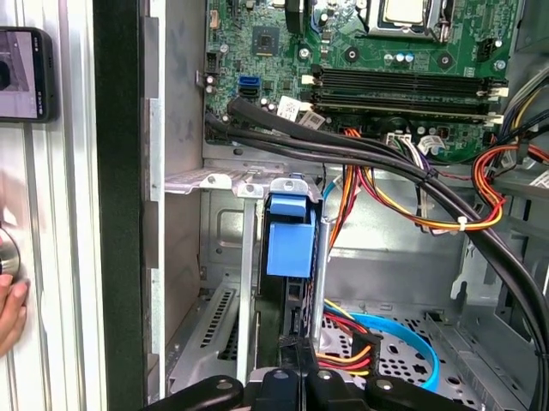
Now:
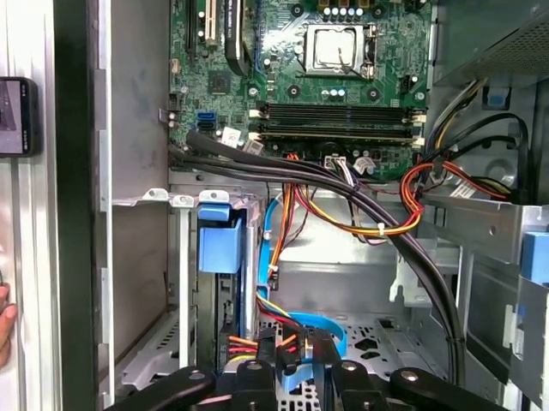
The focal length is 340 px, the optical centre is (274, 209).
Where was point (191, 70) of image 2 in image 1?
[233, 25]
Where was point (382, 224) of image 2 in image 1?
[463, 219]
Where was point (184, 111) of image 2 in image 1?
[223, 74]
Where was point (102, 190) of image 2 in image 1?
[153, 175]
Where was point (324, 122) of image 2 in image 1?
[386, 93]
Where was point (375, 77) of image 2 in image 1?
[449, 40]
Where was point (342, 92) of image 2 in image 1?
[410, 58]
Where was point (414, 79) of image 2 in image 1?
[498, 44]
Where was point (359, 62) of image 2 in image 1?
[433, 20]
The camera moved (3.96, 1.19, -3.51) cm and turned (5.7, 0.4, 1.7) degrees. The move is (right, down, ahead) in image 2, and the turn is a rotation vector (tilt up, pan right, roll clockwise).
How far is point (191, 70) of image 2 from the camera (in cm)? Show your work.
In image 1: (233, 25)
Lens distortion: small
Without the rotation = (233, 25) rotated by (-5.7, -0.4, -1.7) degrees = (228, 68)
Shift in x = 228 - 191 = 37 px
Pixels from centre = 228 - 274 = -46 px
Depth = (focal length * move right - pixels from centre * move ahead) / shift = (340 * 3.96 - (-46) * (-3.51)) / 37 = (1346.4 - 161.46) / 37 = 1184.94 / 37 = 32.0 cm
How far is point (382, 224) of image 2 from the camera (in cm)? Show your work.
In image 1: (463, 219)
Lens distortion: small
Without the rotation = (463, 219) rotated by (-5.7, -0.4, -1.7) degrees = (462, 247)
Shift in x = 462 - 382 = 80 px
Pixels from centre = 462 - 274 = 188 px
Depth = (focal length * move right - pixels from centre * move ahead) / shift = (340 * 3.96 - 188 * (-3.51)) / 80 = (1346.4 - (-659.88)) / 80 = 2006.28 / 80 = 25.1 cm
